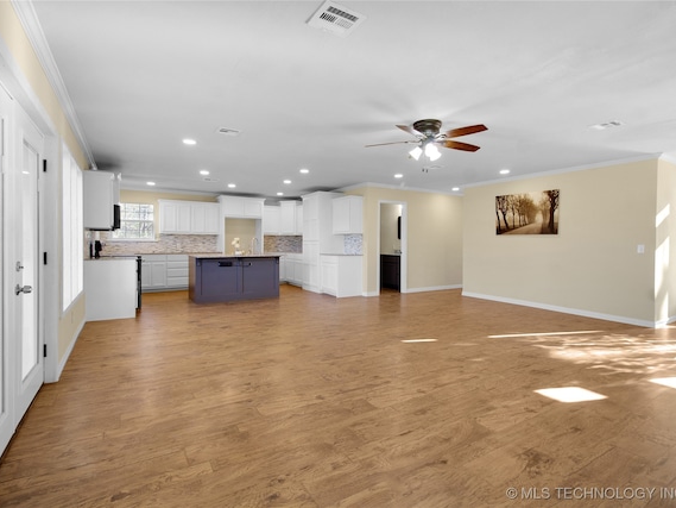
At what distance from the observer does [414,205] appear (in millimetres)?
8839

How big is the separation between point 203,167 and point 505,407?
236 inches

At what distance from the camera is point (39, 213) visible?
9.84 ft

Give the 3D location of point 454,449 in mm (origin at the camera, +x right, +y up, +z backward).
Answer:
(695, -1159, -2167)

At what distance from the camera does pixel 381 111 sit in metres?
3.72

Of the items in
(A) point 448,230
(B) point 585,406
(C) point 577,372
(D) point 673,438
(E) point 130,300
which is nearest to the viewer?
(D) point 673,438

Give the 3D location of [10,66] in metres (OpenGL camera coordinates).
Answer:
(-1.74, 1.00, -1.97)

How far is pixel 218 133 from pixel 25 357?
3053mm

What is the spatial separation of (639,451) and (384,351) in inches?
91.7

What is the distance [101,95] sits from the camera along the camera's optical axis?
3.44 meters

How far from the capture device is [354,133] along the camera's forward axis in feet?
14.7

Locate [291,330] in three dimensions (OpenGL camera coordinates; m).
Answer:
(-0.64, -1.05, -5.08)

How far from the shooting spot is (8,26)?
2005 mm

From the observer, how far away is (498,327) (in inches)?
207

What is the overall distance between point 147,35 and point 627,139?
5413mm

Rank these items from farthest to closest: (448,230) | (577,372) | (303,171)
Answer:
(448,230), (303,171), (577,372)

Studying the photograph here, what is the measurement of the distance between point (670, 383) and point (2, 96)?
5.41 m

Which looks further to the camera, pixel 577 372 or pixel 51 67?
pixel 577 372

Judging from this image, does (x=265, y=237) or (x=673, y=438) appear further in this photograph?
(x=265, y=237)

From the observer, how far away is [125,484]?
185cm

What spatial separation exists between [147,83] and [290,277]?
7.73m

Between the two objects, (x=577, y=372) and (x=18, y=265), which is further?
(x=577, y=372)

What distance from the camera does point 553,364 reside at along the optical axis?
3.66 meters
